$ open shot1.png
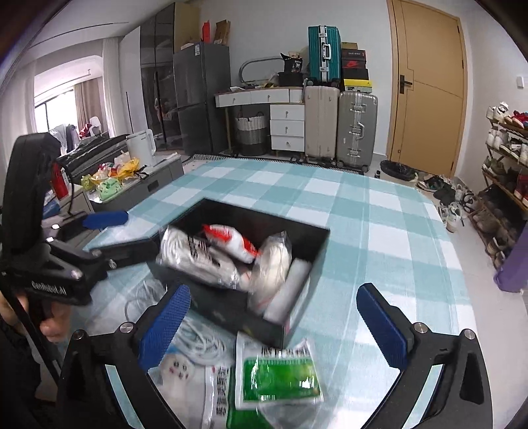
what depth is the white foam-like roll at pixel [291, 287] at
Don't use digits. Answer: Seven inches
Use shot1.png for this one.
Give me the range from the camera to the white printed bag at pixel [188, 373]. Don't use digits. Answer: Six inches
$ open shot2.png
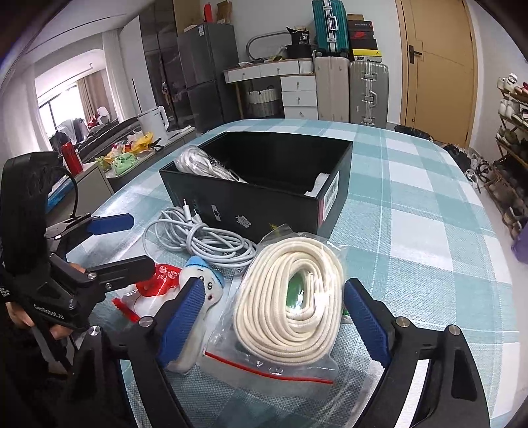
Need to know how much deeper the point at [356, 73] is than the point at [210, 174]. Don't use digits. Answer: Forty-one inches
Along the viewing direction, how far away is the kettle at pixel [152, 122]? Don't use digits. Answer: Thirty-five inches
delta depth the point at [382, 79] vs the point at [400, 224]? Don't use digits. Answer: Thirty-eight inches
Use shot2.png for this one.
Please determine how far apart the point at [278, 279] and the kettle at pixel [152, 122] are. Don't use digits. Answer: Forty-eight inches
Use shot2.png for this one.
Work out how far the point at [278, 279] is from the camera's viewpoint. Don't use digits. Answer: Four inches
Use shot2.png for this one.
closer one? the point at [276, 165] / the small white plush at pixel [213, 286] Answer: The small white plush at pixel [213, 286]
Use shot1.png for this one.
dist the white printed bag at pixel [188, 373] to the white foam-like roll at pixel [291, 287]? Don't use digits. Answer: Five inches
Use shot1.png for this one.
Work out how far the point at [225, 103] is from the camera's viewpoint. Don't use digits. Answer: Seventy-three inches
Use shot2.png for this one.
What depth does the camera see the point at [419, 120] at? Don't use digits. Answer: Sixty-one inches
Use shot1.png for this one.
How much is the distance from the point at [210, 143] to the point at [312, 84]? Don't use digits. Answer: Fifty-three inches
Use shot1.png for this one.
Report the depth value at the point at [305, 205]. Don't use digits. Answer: Fifteen inches
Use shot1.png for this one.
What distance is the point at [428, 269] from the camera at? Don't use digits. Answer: Nine inches
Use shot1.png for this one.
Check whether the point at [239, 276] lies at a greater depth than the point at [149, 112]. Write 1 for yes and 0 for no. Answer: 0
